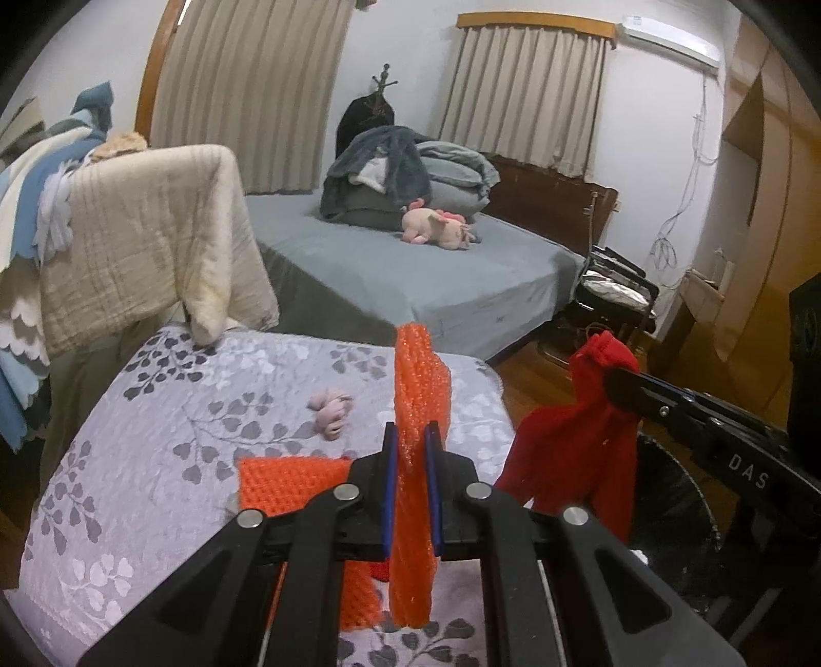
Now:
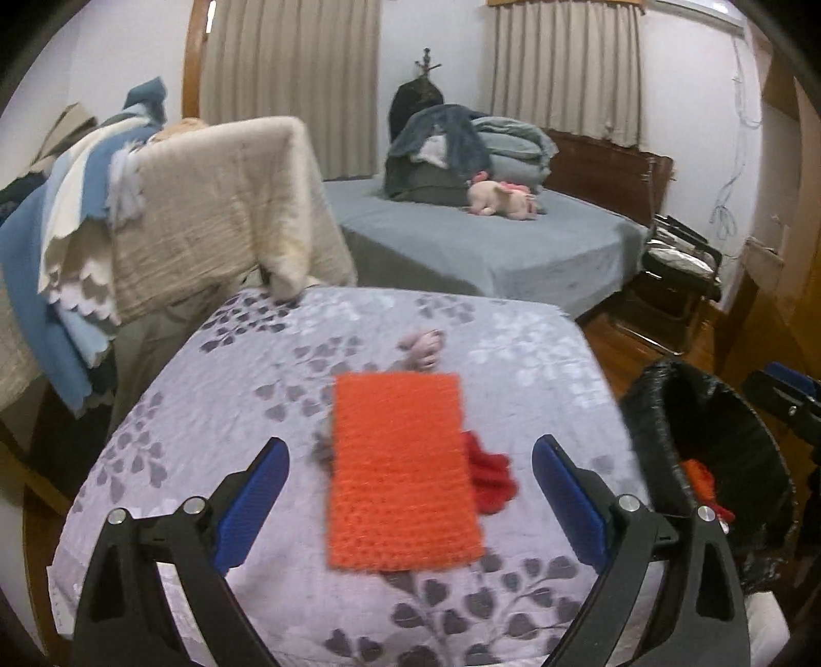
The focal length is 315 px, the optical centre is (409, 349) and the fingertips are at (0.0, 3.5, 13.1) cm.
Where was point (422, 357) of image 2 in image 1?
[329, 423]
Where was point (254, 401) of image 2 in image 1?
[173, 460]
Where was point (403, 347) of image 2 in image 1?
[312, 407]
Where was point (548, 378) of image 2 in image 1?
[456, 442]
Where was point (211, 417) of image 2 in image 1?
[135, 474]
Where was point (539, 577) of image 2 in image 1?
[437, 637]
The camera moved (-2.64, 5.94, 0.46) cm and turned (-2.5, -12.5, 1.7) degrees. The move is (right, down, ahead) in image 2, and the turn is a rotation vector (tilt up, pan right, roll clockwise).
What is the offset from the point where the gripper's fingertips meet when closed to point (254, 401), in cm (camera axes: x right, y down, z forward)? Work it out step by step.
In image 1: (173, 460)
Lens distortion: too large to triangulate
Estimated depth ≈ 30.1 cm
Right of the camera ≈ -16.4 cm
Down from the camera ≈ 5.5 cm
From the fingertips = (right, down, depth) − fingertips = (-16.4, 5.5, 30.1) − (0.0, 3.5, 13.1) = (-16.4, 2.0, 17.0) cm
Is that point where the fingertips would close? no
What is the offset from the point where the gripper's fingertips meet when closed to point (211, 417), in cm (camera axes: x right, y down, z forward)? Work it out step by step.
In image 1: (135, 474)
Lens distortion: too large to triangulate
Estimated depth ≈ 27.6 cm
Right of the camera ≈ -20.7 cm
Down from the camera ≈ 7.1 cm
From the fingertips = (right, down, depth) − fingertips = (-20.7, 7.1, 27.6) − (0.0, 3.5, 13.1) = (-20.7, 3.6, 14.5) cm
Is that point where the fingertips would close? no
